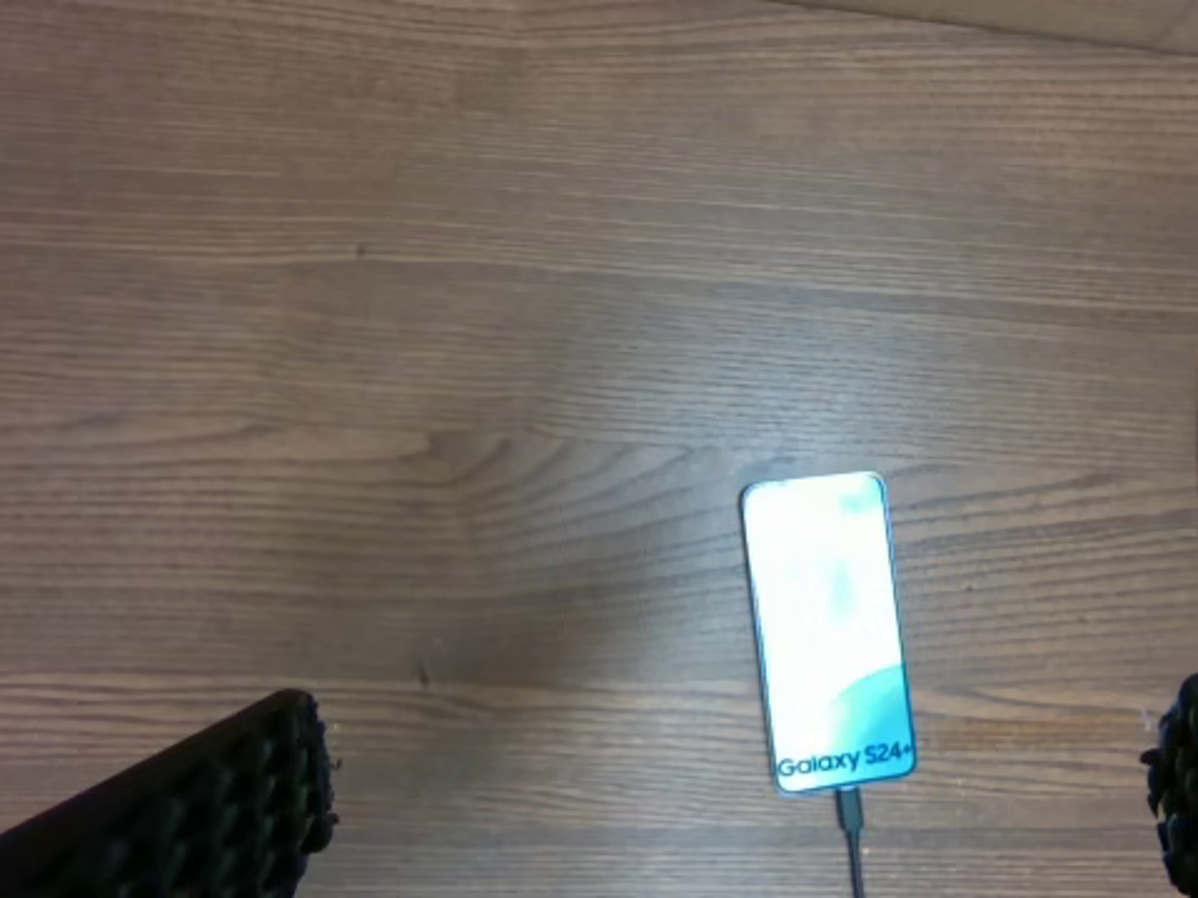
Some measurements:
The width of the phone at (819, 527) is 7.4 cm.
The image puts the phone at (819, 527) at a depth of 42.1 cm.
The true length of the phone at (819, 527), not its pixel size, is 15.7 cm.
